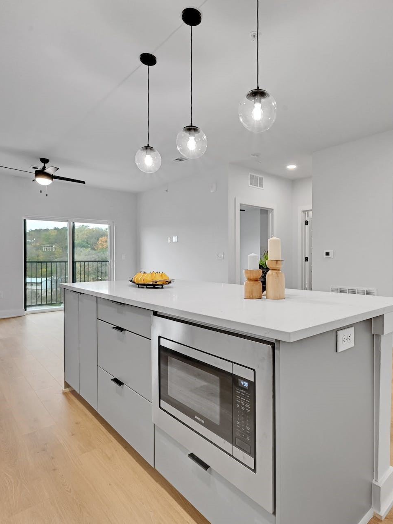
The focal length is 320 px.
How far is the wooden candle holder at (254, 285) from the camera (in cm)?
161.3
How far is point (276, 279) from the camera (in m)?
1.594
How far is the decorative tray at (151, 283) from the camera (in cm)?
223.8
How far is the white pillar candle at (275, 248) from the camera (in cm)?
149.2
